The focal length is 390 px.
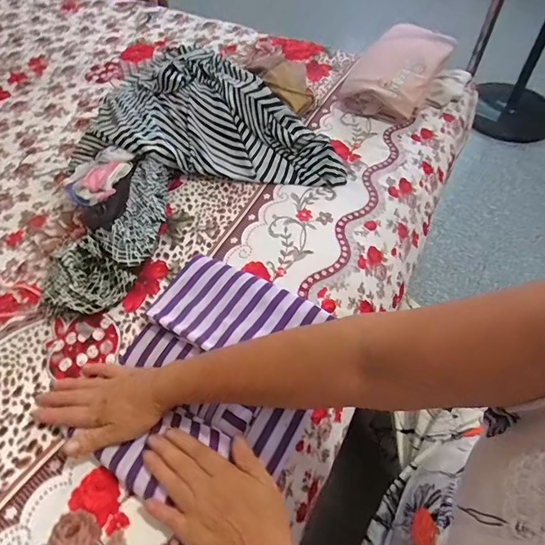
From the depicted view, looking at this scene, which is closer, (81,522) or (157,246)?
(81,522)

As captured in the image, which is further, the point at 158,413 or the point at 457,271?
the point at 457,271

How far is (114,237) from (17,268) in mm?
164

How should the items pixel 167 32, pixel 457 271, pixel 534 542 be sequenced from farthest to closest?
1. pixel 457 271
2. pixel 167 32
3. pixel 534 542

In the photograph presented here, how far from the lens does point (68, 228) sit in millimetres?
591

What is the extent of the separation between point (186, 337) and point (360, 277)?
0.231 meters

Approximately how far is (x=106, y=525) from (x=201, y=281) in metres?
0.272

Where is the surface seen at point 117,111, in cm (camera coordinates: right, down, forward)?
(-25.5, -26.5, 64.6)

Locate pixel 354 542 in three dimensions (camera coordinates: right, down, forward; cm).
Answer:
(16.3, 53.5, 77.9)

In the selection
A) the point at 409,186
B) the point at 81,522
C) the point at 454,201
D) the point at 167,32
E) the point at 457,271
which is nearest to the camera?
the point at 81,522

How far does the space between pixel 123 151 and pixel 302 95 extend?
0.309 metres

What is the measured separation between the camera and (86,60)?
0.851 m

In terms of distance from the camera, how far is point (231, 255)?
0.544 metres

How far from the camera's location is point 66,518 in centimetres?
37.3

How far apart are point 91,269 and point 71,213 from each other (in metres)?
0.144

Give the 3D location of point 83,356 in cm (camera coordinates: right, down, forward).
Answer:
(-22.7, 10.1, 47.4)

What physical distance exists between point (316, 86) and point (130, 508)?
723mm

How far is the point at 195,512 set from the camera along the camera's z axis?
354 mm

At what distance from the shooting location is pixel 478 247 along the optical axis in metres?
1.121

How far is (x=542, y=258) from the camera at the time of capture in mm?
1084

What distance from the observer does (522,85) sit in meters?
1.244

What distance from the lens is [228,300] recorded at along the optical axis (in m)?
0.486
